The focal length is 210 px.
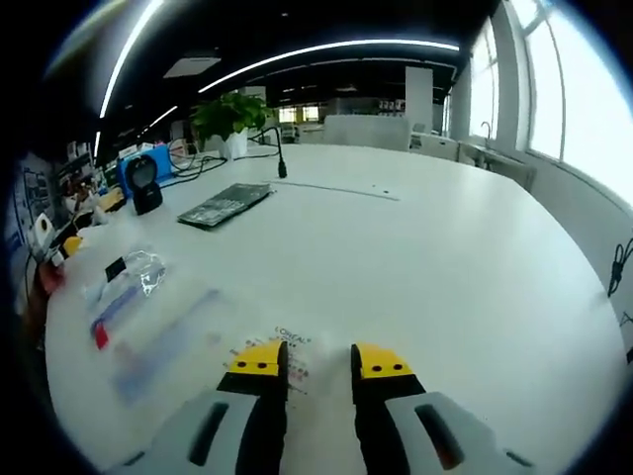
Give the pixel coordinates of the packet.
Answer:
(134,302)

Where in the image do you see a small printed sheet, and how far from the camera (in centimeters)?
[293, 348], 12.0 centimeters

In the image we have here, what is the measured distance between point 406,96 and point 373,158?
15.175 ft

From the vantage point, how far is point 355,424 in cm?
7.7

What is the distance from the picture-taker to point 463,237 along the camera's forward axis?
0.23 m

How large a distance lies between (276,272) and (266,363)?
10.9 cm

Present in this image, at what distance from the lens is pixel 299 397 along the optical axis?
0.09 meters

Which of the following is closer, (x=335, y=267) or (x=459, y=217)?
(x=335, y=267)

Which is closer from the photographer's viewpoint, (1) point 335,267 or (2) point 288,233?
(1) point 335,267

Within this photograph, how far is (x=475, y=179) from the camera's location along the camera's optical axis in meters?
0.49

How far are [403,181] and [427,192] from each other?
6.9 cm

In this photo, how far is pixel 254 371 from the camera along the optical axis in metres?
0.07

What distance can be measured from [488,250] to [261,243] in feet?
0.87

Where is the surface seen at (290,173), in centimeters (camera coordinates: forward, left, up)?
(47.7, 9.3, 16.9)

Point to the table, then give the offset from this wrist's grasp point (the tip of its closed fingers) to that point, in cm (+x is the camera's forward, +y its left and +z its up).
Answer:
(424, 257), offset (6.7, -8.4, 4.2)

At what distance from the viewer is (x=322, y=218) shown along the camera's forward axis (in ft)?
0.89

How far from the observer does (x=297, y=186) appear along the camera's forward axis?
388 mm

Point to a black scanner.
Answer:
(146, 184)

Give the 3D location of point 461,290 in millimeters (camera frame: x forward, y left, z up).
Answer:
(154, -115, -40)

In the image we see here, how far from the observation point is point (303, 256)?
0.20 meters

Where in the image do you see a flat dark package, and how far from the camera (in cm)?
(226, 205), 30.4 cm

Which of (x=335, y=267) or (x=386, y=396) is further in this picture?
(x=335, y=267)
